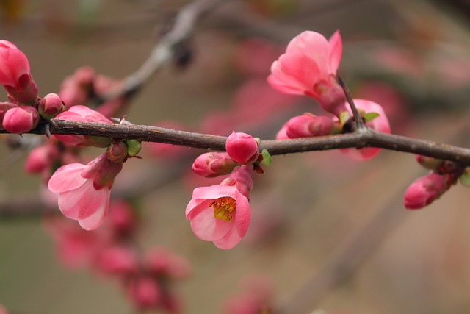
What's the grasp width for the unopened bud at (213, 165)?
1 centimetre.

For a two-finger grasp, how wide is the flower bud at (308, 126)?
1 centimetre.

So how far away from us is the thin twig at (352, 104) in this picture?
30 centimetres.

